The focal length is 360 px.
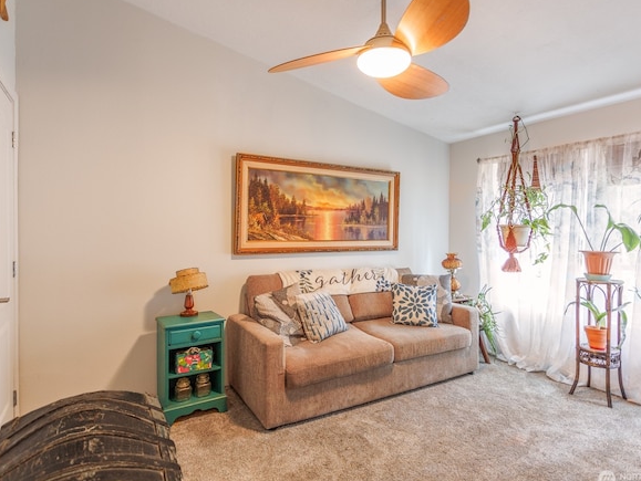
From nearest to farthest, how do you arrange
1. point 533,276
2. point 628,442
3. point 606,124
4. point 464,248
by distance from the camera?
point 628,442, point 606,124, point 533,276, point 464,248

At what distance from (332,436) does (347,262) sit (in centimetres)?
178

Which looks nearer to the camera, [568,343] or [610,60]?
[610,60]

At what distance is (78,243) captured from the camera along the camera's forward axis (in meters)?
2.62

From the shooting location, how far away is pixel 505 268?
11.2 feet

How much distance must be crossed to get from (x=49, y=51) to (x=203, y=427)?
2755 millimetres

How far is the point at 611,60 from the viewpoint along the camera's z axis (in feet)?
7.77

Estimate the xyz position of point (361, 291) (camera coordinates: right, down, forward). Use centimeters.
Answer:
(41, 50, 358)

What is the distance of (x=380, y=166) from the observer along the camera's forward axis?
3987 mm

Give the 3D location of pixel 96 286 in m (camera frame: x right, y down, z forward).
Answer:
(-1.62, 0.34, 2.69)

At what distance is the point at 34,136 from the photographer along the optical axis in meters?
2.47

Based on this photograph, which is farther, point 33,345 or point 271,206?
point 271,206

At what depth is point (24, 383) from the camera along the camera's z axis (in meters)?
2.50

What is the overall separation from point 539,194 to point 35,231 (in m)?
4.08

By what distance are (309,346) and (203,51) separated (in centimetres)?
253

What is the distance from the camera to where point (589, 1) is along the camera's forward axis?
1.90 meters

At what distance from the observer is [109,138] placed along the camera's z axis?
270 cm

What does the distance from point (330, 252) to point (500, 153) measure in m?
2.17

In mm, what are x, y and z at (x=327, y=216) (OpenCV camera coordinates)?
(69, -245, 3628)

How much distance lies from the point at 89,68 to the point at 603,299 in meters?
4.45

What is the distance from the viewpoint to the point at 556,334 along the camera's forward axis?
3.38 meters

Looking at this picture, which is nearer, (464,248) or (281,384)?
(281,384)

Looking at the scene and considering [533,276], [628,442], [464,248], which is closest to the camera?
[628,442]
